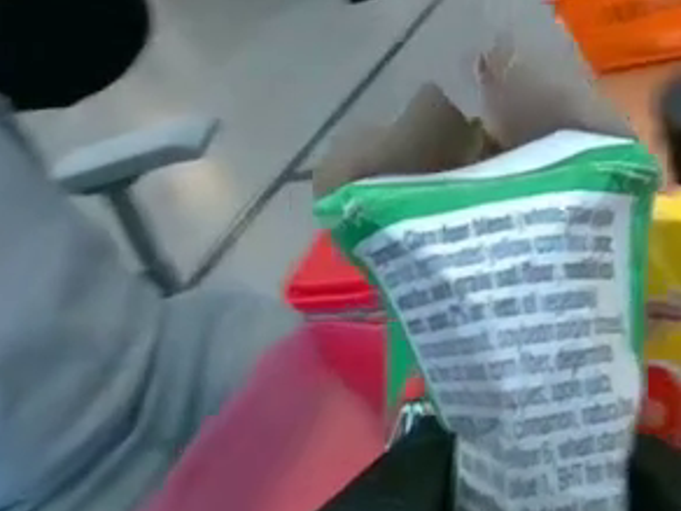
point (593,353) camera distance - 8.3 centimetres
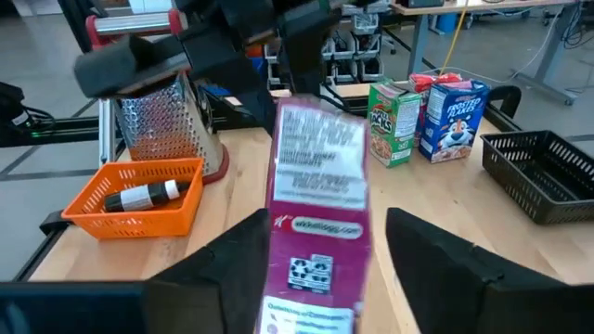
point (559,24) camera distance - 245.1 centimetres
